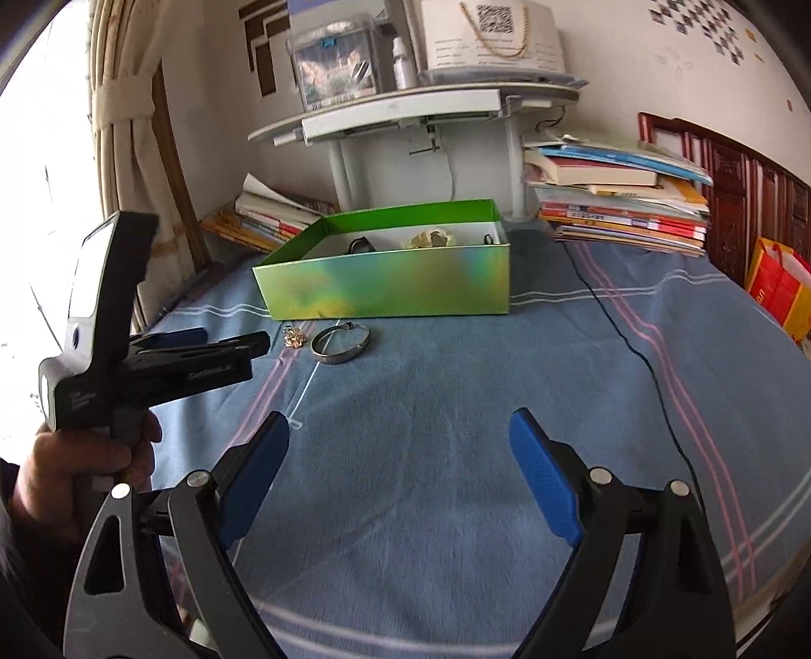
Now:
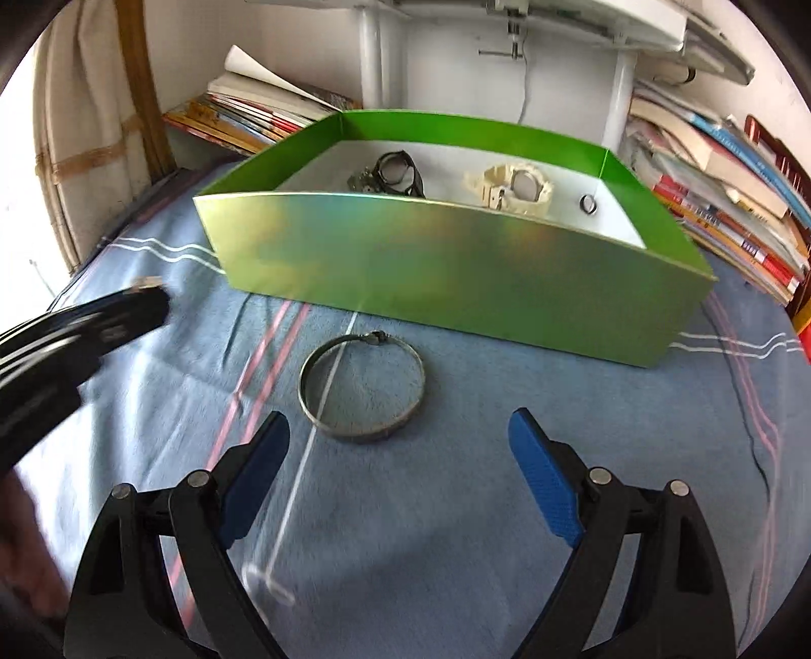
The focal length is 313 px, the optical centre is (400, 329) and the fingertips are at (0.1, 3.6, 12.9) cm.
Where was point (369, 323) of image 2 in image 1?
[345, 322]
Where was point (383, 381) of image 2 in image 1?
[351, 340]
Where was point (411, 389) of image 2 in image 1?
[362, 340]
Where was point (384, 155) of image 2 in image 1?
[353, 241]
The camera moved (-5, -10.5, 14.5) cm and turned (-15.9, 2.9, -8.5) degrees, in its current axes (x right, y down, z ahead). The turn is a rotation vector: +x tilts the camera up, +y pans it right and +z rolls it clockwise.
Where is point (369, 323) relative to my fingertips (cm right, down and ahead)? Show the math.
Same point in image 1: (345, 322)
Lens distortion: small
Without the rotation = (345, 322) rotated by (15.9, -2.9, 8.5) degrees = (334, 222)
Shift in y = 222 - 323 = -101 px
Pixels from centre = 222 - 329 = -107 px
Depth = (focal length * move down - pixels from centre * move ahead) / shift = (313 * (-10.5) - (-107) * 14.5) / (-101) = (-3286.5 - (-1551.5)) / (-101) = -1735 / (-101) = 17.2 cm
Right of the camera = (x - centre x) * depth / focal length = (369 - 400) * 17.2 / 313 = -1.7 cm
Down from the camera = (y - centre y) * depth / focal length = (323 - 329) * 17.2 / 313 = -0.3 cm
Offset = (right, down, depth) - fingertips = (-1.7, -0.3, 17.2) - (0.1, 3.6, 12.9) = (-1.8, -3.9, 4.3) cm
Between the fingers? no
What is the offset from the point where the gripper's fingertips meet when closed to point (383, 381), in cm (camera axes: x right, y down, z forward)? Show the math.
Same point in image 1: (351, 340)
Lens distortion: small
Without the rotation = (351, 340) rotated by (15.9, -2.9, 8.5) degrees = (338, 243)
Shift in y = 243 - 381 = -138 px
Pixels from centre = 243 - 329 = -86 px
Depth = (focal length * move down - pixels from centre * move ahead) / shift = (313 * (-10.5) - (-86) * 14.5) / (-138) = (-3286.5 - (-1247)) / (-138) = -2039.5 / (-138) = 14.8 cm
Right of the camera = (x - centre x) * depth / focal length = (383 - 400) * 14.8 / 313 = -0.8 cm
Down from the camera = (y - centre y) * depth / focal length = (381 - 329) * 14.8 / 313 = 2.5 cm
Offset = (right, down, depth) - fingertips = (-0.8, 2.5, 14.8) - (0.1, 3.6, 12.9) = (-0.9, -1.1, 1.9) cm
Between the fingers? no
